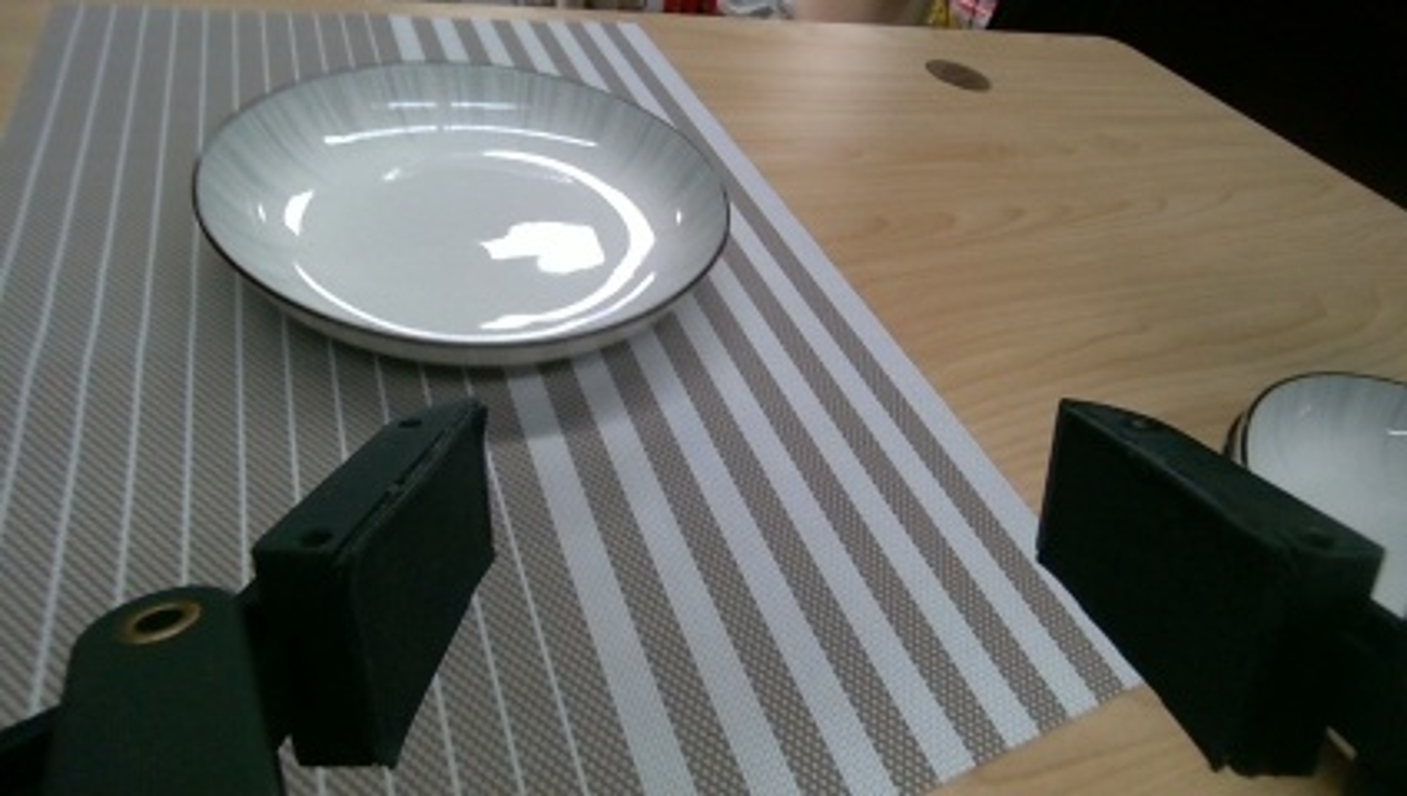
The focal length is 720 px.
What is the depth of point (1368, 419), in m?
0.25
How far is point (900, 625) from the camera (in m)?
0.20
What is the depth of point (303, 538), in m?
0.07
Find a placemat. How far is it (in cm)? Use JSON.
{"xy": [768, 621], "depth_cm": 19.3}
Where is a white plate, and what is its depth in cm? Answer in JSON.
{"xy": [462, 207], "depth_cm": 28.8}
